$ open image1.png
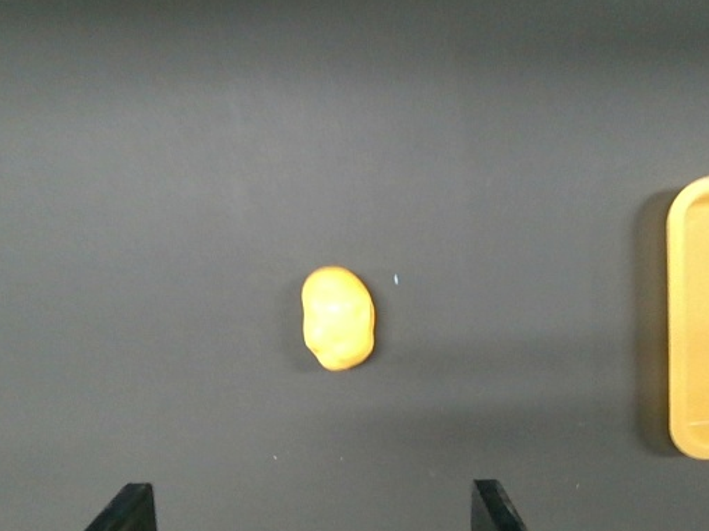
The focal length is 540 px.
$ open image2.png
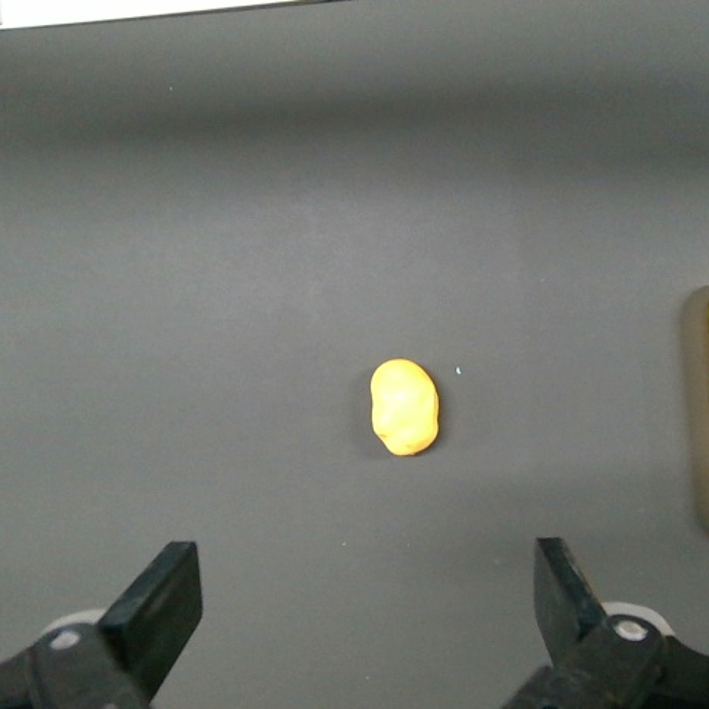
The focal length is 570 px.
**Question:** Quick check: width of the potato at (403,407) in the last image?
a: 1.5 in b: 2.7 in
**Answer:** b

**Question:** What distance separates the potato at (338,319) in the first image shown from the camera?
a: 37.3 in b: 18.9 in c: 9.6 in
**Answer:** b

